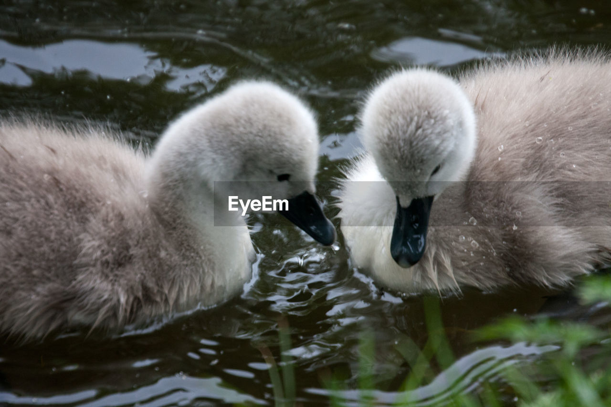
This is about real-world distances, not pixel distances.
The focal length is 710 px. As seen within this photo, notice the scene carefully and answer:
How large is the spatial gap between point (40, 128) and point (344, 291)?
174 cm

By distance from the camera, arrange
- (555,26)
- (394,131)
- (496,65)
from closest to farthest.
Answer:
(394,131)
(496,65)
(555,26)

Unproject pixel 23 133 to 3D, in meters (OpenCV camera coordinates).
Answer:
(-1.34, -0.33, 3.38)

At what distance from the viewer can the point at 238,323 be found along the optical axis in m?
3.33

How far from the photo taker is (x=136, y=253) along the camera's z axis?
3.10 meters

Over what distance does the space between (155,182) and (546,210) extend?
180 cm

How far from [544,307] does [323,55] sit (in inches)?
95.9

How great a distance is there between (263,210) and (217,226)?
0.23m

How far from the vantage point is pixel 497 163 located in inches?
131

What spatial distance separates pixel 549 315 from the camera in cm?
332

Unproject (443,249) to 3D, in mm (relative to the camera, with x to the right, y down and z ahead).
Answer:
(646, 216, 3322)

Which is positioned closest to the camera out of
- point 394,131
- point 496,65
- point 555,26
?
point 394,131

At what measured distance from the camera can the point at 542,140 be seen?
11.0 feet

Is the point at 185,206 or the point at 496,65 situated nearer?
the point at 185,206

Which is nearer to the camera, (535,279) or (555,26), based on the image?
(535,279)

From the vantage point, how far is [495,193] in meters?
3.30

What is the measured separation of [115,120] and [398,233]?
212cm

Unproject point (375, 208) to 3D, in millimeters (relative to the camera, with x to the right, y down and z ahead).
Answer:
(344, 26, 3496)

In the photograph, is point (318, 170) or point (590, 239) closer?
point (590, 239)

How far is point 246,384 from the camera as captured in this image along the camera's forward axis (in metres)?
2.93

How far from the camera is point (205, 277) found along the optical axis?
10.8 ft

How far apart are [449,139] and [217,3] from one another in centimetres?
290

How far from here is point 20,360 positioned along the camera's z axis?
3.09m
